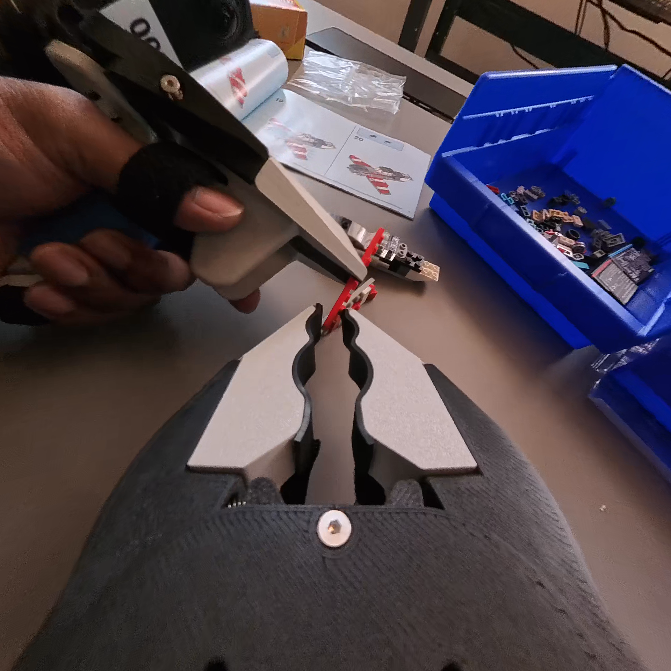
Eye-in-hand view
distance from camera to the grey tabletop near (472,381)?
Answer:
20.1 cm
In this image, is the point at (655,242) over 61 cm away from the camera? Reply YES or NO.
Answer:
NO
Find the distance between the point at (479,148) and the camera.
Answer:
25.8 cm
